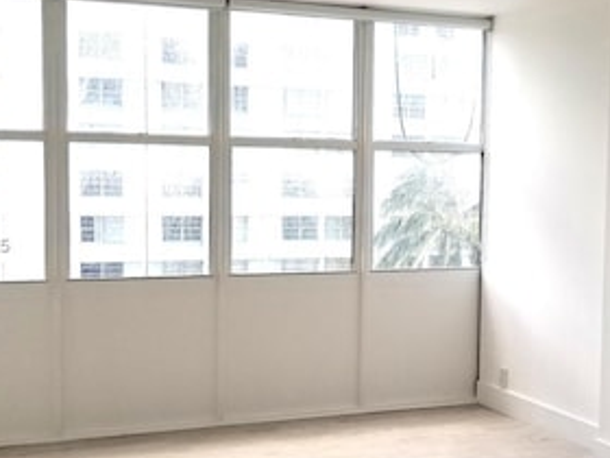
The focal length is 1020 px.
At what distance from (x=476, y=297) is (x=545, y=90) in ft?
4.81

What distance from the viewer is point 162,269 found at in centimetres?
587

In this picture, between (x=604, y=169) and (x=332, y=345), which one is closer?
(x=604, y=169)

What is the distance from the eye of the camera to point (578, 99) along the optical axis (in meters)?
5.41

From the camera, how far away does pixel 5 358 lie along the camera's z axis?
5.60 m

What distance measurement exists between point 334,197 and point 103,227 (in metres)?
1.37

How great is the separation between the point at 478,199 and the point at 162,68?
2140 mm

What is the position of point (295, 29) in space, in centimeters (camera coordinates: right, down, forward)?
(-5, -117, 607)

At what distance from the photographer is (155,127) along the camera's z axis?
581 centimetres

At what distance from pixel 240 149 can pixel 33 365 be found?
5.36 feet

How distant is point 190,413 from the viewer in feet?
19.5

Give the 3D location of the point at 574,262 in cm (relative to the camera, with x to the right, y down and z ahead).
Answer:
(148, 18, 548)

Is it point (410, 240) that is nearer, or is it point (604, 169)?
point (604, 169)

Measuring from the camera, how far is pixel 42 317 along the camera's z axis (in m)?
5.64

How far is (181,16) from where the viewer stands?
583 cm

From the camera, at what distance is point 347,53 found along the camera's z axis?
6200 millimetres

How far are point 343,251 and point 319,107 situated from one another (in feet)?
2.89

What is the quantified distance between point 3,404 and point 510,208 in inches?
121

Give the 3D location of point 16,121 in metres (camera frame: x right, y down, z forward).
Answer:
(-1.49, -0.56, 5.57)

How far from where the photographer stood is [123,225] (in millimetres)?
5794
